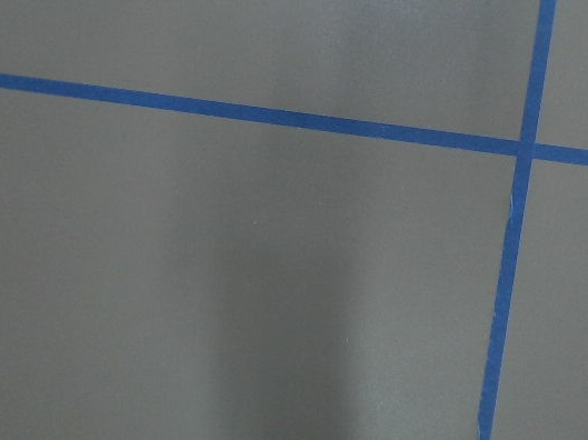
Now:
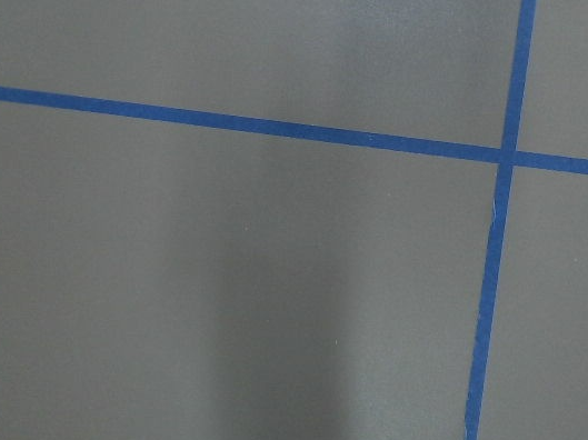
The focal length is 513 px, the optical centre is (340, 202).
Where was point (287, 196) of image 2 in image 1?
[296, 188]
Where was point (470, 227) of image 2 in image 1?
[486, 222]
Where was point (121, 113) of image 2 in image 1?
[125, 102]
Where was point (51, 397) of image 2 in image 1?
[54, 392]
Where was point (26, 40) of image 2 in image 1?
[26, 25]
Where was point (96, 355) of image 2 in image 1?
[100, 350]
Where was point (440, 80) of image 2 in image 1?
[457, 69]
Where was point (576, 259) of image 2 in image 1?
out of view
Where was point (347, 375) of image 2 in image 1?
[357, 373]
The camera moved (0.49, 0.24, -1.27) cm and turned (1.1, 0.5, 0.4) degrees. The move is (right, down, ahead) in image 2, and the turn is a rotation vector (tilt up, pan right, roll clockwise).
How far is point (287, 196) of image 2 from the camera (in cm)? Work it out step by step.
Match in image 1: (296, 188)
Lens distortion: small
Without the rotation = (296, 188) rotated by (-1.1, -0.5, -0.4) degrees = (291, 198)
Disparity in x = 291 - 287 = 4 px, too small to triangulate
Estimated depth ≈ 36.7 cm
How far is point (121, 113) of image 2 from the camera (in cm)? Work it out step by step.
Match in image 1: (125, 102)
Lens distortion: small
Without the rotation = (125, 102) rotated by (-1.1, -0.5, -0.4) degrees = (120, 113)
Disparity in x = 120 - 121 = -1 px, too small to triangulate
Estimated depth ≈ 37.1 cm
